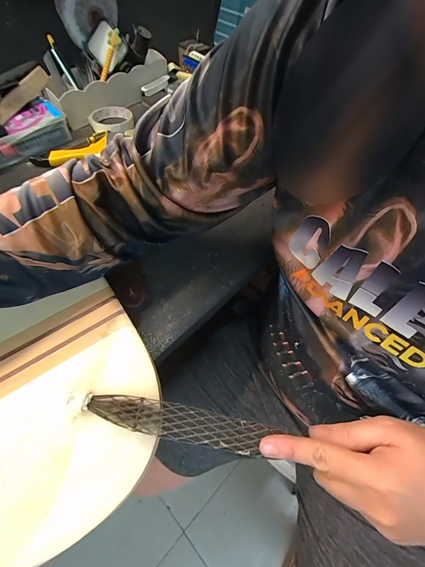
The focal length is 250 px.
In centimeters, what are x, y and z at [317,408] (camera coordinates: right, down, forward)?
(13.6, 16.3, 33.0)

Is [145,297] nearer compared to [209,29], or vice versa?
[145,297]

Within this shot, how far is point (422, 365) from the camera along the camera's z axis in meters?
0.222

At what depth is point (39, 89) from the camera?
48.2cm

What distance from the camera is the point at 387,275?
0.674 ft

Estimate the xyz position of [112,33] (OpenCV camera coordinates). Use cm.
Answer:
(-19.4, -48.6, 49.2)

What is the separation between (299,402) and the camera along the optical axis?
13.82 inches

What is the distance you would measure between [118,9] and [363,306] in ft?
2.445

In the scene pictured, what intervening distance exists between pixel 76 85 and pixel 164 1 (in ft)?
0.824

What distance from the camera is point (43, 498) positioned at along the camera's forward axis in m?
0.199

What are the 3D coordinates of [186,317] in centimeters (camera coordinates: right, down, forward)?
(-3.2, 4.2, 31.7)

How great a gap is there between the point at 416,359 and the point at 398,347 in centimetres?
1.5

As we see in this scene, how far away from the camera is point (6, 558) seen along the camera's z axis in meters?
0.180

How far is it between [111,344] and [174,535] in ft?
2.832

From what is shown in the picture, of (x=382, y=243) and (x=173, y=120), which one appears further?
(x=173, y=120)

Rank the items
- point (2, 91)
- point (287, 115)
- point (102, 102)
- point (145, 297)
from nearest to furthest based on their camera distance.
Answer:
point (287, 115) < point (145, 297) < point (2, 91) < point (102, 102)

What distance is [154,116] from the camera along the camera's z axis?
24.1cm

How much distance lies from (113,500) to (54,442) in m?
0.070

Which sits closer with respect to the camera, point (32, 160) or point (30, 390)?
point (30, 390)

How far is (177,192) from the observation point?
241 millimetres

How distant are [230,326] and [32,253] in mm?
350

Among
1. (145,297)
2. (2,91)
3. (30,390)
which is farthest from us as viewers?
(2,91)

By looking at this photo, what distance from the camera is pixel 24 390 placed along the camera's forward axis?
0.239 m
